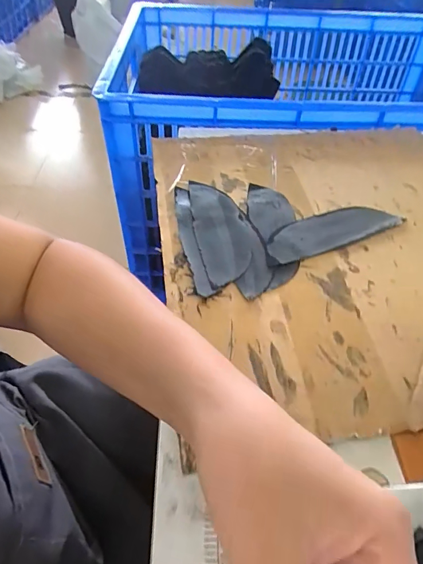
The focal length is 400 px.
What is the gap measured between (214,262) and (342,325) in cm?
11.8

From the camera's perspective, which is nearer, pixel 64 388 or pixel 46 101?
pixel 64 388

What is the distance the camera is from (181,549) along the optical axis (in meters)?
0.215

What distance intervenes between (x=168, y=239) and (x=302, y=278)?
0.417 feet

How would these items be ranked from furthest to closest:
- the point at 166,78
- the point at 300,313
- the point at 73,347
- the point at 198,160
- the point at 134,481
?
the point at 166,78, the point at 198,160, the point at 134,481, the point at 300,313, the point at 73,347

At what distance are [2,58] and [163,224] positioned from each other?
7.691 ft

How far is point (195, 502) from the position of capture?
0.748ft

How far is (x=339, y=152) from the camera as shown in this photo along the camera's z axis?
48.9 cm

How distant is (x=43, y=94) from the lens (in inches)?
88.30

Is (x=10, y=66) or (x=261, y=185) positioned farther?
(x=10, y=66)

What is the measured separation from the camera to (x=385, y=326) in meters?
0.312

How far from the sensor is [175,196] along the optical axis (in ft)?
1.364

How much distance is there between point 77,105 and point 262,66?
2.137 metres

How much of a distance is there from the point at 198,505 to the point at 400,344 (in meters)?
0.186

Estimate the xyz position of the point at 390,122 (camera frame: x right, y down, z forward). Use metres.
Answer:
(0.248, -0.221, 0.552)

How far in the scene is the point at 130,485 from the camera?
400mm

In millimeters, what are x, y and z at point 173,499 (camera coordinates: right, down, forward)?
(-22, 125, 229)

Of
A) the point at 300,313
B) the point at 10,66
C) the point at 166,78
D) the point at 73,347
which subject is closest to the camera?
the point at 73,347

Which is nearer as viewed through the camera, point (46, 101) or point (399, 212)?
point (399, 212)

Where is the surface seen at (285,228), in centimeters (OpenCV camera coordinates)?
(7.1, -5.1, 38.3)

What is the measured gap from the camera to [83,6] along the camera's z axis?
2.189m

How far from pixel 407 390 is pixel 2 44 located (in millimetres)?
2676

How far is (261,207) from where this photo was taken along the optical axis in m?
0.406
